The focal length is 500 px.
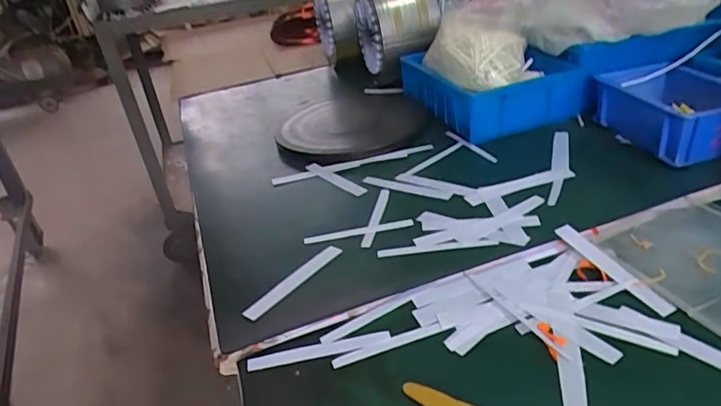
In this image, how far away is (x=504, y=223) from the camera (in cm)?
42.3

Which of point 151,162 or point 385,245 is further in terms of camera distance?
point 151,162

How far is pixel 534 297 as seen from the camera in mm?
357

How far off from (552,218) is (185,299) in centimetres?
165.9

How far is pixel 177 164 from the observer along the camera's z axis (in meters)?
2.049

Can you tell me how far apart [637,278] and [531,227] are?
8.7cm

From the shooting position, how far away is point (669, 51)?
55.7 centimetres

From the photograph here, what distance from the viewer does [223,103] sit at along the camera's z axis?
841 millimetres

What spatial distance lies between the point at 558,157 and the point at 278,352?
13.63 inches

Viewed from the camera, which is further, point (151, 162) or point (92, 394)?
point (151, 162)

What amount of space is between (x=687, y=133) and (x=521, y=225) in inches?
7.22

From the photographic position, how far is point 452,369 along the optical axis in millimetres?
315

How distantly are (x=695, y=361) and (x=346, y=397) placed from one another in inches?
8.37

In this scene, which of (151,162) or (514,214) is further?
(151,162)

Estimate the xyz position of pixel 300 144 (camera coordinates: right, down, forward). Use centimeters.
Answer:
(-7.2, -7.0, 59.9)

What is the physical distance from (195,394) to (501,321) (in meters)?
1.105

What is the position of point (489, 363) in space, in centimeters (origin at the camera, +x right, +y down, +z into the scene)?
(8.2, 10.2, 31.8)

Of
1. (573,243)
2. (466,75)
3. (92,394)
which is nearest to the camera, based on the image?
(573,243)

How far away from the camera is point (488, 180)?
49.1 centimetres

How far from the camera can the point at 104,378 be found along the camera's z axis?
148.4 cm

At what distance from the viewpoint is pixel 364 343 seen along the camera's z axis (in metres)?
0.341

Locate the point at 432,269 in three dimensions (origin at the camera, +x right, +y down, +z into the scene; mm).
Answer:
(55, 51, 384)

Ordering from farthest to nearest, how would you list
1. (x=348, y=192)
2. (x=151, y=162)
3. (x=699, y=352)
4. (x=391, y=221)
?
(x=151, y=162), (x=348, y=192), (x=391, y=221), (x=699, y=352)
